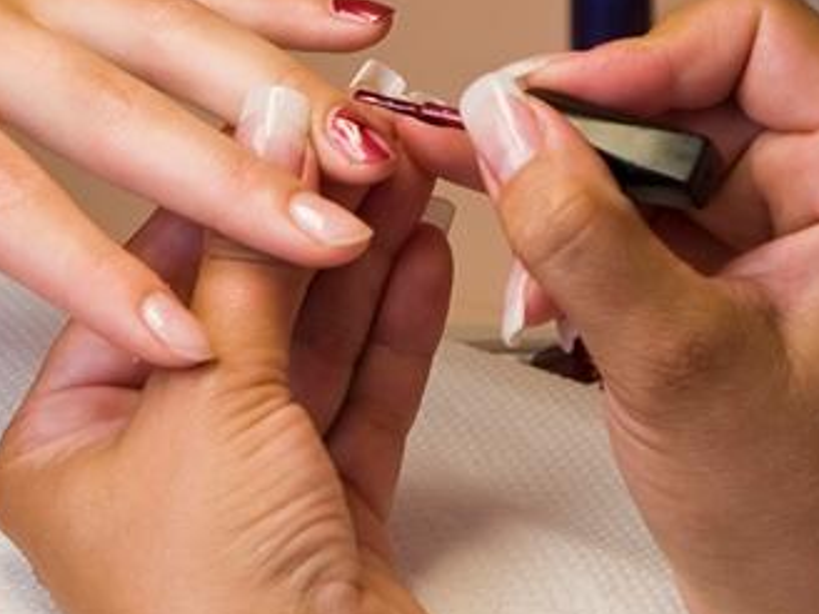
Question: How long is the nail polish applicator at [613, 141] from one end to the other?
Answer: around 2.7 inches

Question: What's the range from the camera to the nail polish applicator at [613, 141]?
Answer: around 28.5 inches

